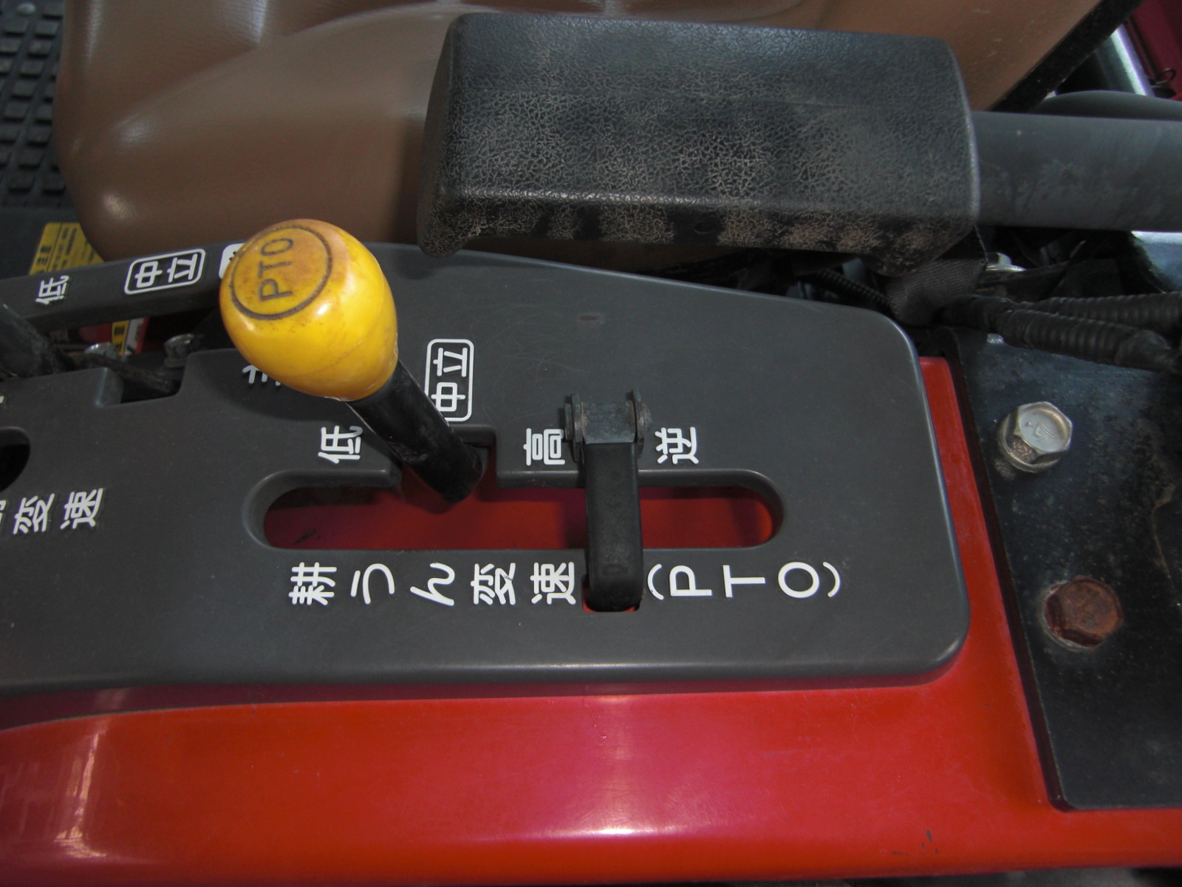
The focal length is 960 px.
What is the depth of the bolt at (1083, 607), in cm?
27.5
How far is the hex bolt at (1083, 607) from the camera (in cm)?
27.5
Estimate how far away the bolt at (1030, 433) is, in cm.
30.0
